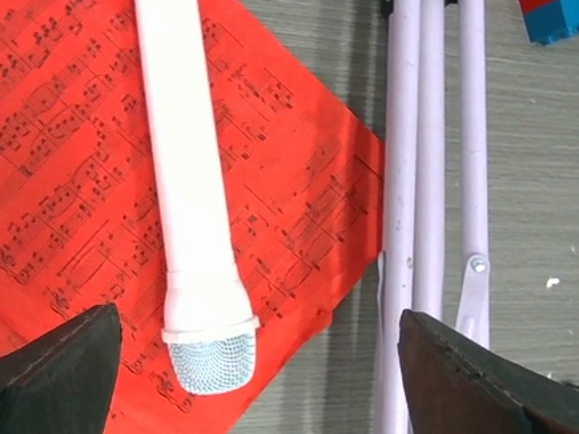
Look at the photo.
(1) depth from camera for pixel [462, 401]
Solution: Pixel [462, 401] is at a depth of 0.101 metres.
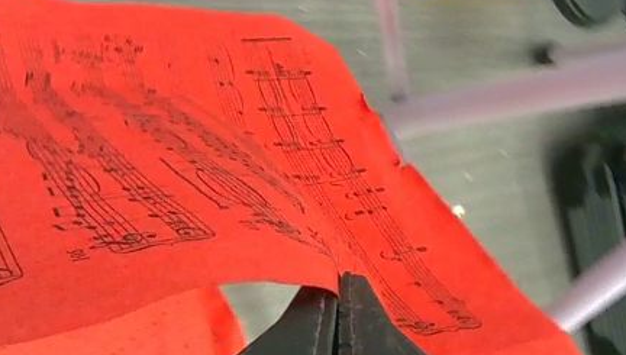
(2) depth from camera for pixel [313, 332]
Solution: Pixel [313, 332] is at a depth of 0.097 metres.
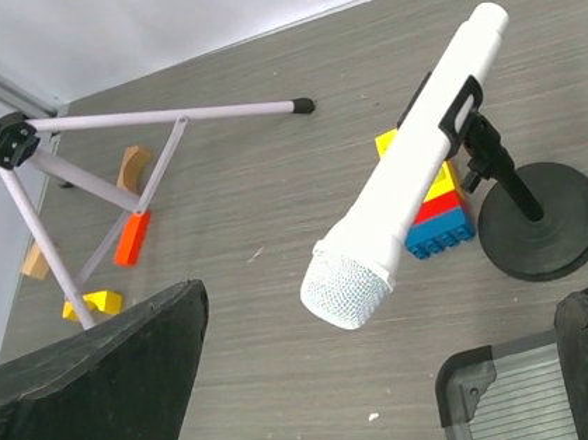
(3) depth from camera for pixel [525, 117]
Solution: Pixel [525, 117] is at a depth of 0.583 metres.
